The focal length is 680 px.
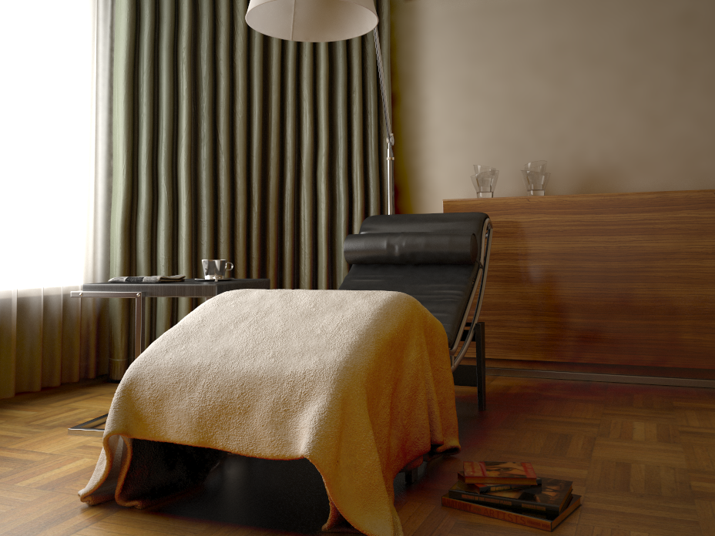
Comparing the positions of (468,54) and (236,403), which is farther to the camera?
(468,54)

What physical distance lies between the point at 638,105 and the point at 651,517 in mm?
2549

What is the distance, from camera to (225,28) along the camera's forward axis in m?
3.49

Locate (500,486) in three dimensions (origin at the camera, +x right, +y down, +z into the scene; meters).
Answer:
(0.35, 0.53, 1.69)

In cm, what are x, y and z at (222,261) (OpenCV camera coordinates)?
(-51, -3, 259)

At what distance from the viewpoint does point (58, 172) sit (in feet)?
10.1

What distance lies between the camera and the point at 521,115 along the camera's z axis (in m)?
3.80

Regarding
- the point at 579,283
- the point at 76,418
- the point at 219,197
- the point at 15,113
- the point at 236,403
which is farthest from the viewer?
the point at 219,197

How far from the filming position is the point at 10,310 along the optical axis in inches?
113

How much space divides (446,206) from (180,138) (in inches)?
55.4

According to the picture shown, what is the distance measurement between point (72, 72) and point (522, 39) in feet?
7.90

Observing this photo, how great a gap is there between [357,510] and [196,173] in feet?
7.82

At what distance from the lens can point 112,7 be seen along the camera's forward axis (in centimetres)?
337

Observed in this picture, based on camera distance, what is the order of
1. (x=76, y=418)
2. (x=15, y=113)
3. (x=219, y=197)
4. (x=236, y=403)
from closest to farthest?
(x=236, y=403)
(x=76, y=418)
(x=15, y=113)
(x=219, y=197)

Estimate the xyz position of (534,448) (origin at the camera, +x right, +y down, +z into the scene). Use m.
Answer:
(0.56, 0.57, 2.20)

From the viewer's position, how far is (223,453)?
2140 mm

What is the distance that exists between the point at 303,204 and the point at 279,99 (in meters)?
0.59

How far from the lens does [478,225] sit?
9.48 ft

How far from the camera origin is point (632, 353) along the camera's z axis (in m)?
3.21

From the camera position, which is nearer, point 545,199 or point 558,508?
point 558,508

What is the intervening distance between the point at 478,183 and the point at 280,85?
122cm

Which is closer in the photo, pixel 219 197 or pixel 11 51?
pixel 11 51

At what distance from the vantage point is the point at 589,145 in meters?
3.67
